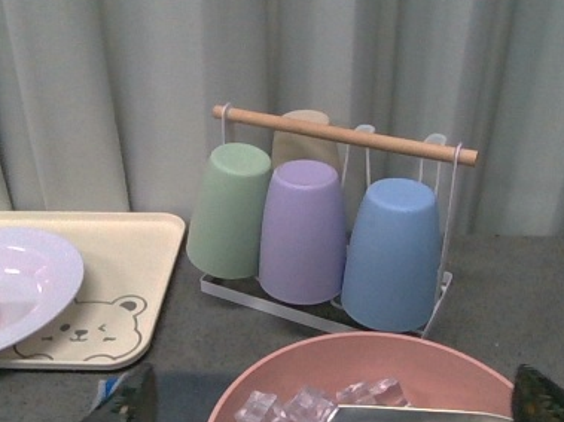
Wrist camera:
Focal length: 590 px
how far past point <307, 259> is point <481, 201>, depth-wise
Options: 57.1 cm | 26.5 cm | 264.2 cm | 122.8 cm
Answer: 26.5 cm
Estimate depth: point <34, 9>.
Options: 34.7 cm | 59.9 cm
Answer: 59.9 cm
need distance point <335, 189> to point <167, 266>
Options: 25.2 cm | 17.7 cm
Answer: 25.2 cm
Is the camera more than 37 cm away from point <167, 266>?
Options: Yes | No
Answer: Yes
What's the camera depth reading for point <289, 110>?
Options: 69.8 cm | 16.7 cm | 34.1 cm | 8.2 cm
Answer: 69.8 cm
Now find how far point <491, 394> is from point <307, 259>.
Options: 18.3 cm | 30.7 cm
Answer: 18.3 cm
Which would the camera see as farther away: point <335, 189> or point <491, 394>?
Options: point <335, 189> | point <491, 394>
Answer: point <335, 189>
